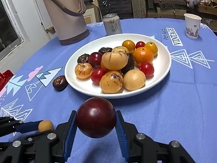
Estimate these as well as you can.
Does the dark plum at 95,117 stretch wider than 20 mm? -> Yes.
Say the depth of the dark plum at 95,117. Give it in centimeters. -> 10.1 cm.
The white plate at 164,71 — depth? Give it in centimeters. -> 19.7 cm.
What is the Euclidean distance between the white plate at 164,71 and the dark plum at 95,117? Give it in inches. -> 6.8 in.
